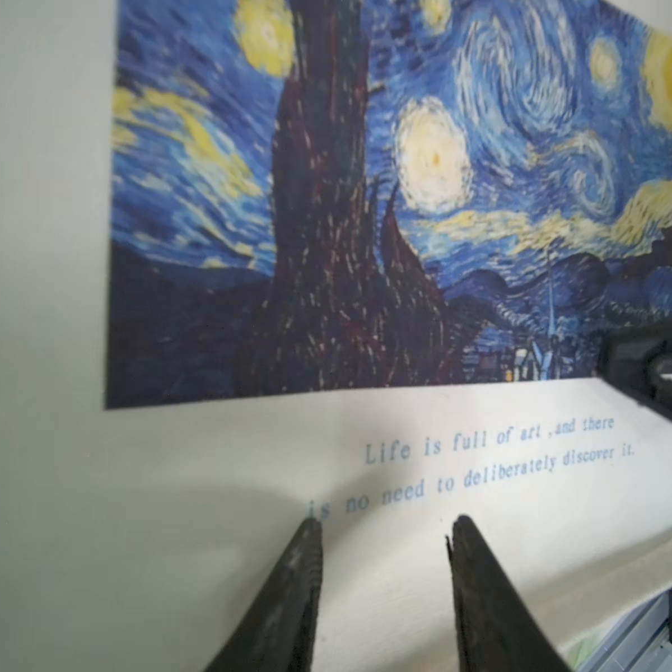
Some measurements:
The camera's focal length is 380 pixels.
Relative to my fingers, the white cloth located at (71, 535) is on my left.
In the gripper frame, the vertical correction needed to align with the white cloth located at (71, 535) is 0.021 m up.
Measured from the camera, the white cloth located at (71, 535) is 0.073 m away.
